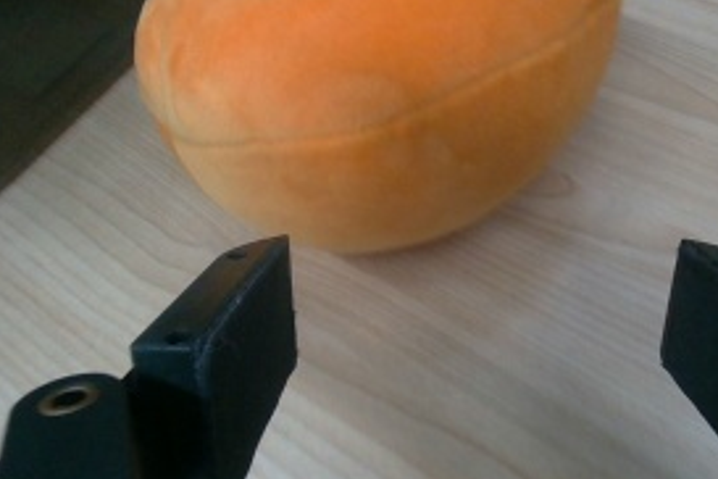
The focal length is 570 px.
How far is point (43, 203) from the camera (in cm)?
23.6
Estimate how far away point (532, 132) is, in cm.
14.9
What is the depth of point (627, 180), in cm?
20.8
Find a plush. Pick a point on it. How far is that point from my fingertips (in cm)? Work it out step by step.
Where the fingertips would meet: at (467, 282), depth ≈ 11.2 cm
Plush: at (372, 67), depth ≈ 12.7 cm
Ahead = object depth - fingertip depth = 12.7 - 11.2 = 1.5 cm
Right of the fingertips ≈ -2.0 cm
Down from the fingertips ≈ -4.7 cm
Straight-line distance = √(ahead² + right² + down²) = √(1.5² + (-2.0)² + (-4.7)²) = 5.3 cm
